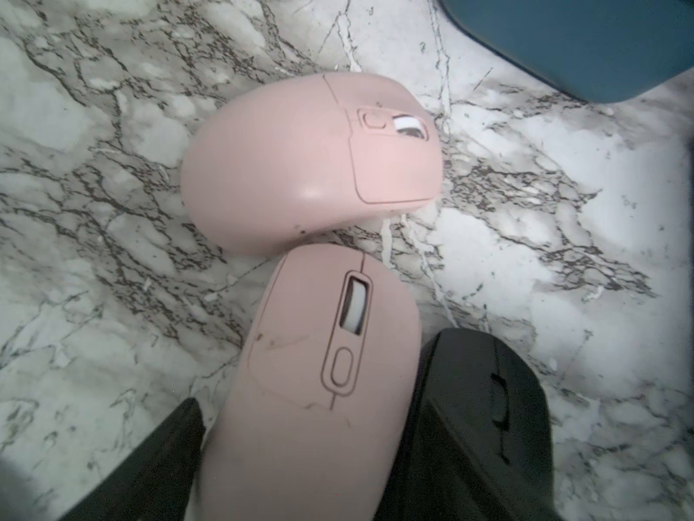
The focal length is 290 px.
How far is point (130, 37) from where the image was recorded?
0.414 ft

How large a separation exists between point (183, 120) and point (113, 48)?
47mm

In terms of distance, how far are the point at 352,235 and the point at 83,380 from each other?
0.12 meters

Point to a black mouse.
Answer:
(492,405)

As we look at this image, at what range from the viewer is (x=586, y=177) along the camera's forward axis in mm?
177

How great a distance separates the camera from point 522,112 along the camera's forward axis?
176mm

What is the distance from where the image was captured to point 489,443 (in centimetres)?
9.8

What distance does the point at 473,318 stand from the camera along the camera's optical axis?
14.0 cm

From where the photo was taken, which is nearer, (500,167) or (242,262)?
(242,262)

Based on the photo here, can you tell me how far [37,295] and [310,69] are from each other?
0.15 m

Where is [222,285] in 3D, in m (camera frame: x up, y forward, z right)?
(-0.009, 0.116, -0.052)

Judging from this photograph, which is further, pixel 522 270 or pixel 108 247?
pixel 522 270

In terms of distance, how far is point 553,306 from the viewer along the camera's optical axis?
0.502ft

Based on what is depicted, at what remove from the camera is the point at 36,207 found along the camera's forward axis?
10.2 cm

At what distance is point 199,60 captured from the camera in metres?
0.13

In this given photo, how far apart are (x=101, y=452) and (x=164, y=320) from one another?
0.147 ft

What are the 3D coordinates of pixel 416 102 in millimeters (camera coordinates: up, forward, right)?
(62, 125, 28)
